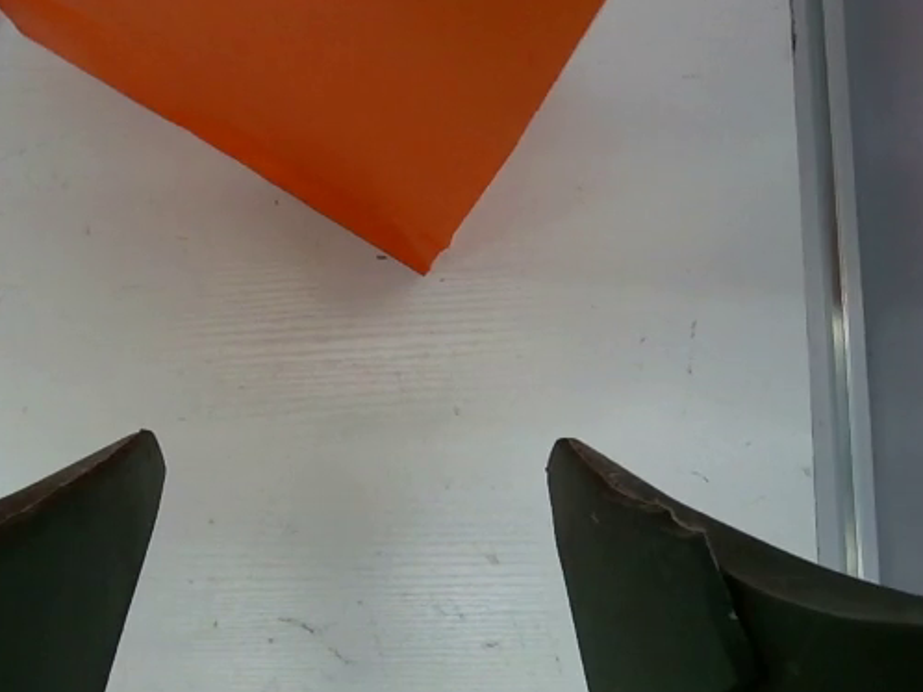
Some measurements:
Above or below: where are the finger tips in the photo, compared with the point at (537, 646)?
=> above
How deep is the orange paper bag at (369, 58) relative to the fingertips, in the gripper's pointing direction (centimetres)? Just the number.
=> 7.4
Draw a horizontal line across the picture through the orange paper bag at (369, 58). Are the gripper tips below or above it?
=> below
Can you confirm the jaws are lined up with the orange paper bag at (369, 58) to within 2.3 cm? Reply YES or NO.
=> NO
